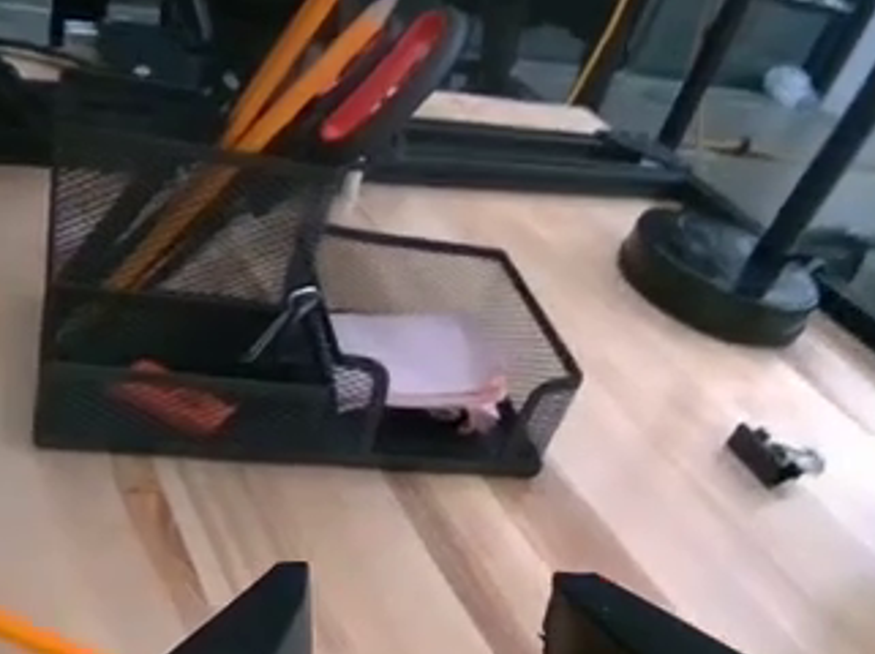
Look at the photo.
**Question:** If objects were handed over in order from the top of the image to the bottom, which of the orange-black marker at pixel (151, 401) or the pencil at pixel (53, 644) would be handed over first?
**Answer:** The orange-black marker.

**Question:** Which way should the orange-black marker at pixel (151, 401) slide to reach the farther side edge of the photo, left or right?
**Answer:** Right.

